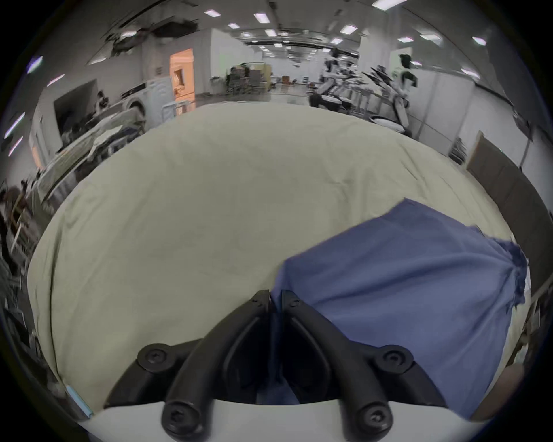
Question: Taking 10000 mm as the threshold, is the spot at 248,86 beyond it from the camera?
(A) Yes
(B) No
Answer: B

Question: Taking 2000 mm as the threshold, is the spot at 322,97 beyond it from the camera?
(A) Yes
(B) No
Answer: A

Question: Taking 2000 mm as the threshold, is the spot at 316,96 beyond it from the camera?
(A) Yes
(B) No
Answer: A

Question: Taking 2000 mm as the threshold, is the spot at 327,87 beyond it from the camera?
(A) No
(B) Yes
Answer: B

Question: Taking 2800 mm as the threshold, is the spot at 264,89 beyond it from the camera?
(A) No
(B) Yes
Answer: B

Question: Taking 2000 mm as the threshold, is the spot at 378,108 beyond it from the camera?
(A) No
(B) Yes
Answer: B

